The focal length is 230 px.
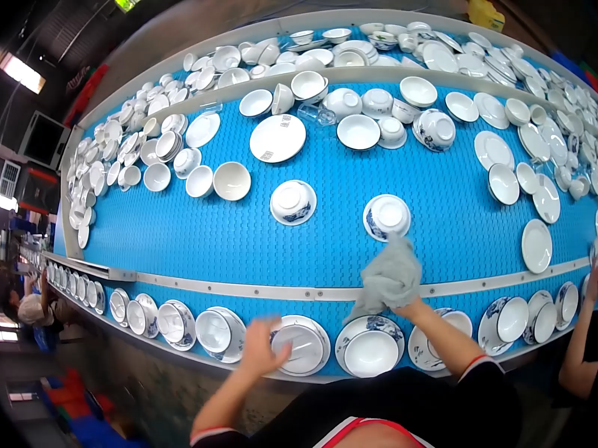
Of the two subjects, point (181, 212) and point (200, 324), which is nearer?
point (200, 324)

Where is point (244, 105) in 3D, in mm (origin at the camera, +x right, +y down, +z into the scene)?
(-174, -368, 642)

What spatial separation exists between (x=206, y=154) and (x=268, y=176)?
25.1 centimetres

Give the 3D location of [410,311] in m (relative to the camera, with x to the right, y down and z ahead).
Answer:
(0.186, 0.147, 0.336)

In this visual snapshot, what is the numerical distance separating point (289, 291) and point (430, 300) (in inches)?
13.15

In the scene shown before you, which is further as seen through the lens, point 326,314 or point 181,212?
point 181,212

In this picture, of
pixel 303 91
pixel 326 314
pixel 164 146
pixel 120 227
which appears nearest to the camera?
pixel 326 314

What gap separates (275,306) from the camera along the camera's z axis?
0.533 metres

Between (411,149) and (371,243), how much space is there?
10.78 inches

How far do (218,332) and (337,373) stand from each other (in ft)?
1.021

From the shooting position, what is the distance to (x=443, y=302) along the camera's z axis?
44.1 centimetres

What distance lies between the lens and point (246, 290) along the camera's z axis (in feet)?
1.829

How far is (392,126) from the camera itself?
51.0cm

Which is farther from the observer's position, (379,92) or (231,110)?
(231,110)

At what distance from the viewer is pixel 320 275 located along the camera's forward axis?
1.720ft

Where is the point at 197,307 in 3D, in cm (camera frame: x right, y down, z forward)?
(-29.1, 23.5, 58.3)

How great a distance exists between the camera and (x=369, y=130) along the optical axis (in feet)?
1.703

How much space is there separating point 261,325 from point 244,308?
19.5cm

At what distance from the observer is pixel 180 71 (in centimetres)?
91.9

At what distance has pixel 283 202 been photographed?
53.0 centimetres

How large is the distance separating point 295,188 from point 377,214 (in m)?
0.195

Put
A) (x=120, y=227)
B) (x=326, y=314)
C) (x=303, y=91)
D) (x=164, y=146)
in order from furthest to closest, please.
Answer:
(x=120, y=227) → (x=164, y=146) → (x=303, y=91) → (x=326, y=314)

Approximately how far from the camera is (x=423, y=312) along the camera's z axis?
335mm
